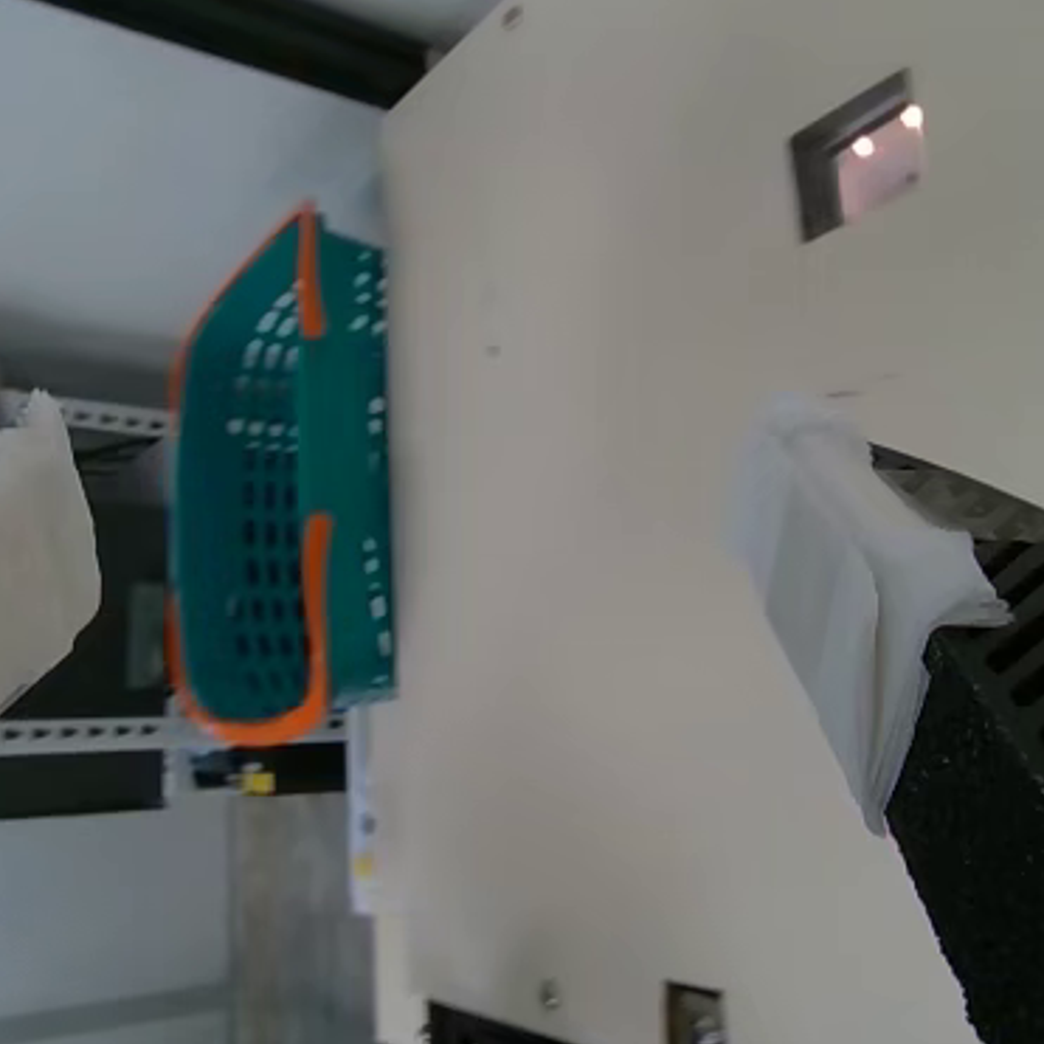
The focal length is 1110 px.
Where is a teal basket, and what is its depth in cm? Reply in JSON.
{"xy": [344, 468], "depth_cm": 73.8}
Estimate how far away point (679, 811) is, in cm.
51.1
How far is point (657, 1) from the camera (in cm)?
56.6
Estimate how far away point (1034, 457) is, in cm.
38.3
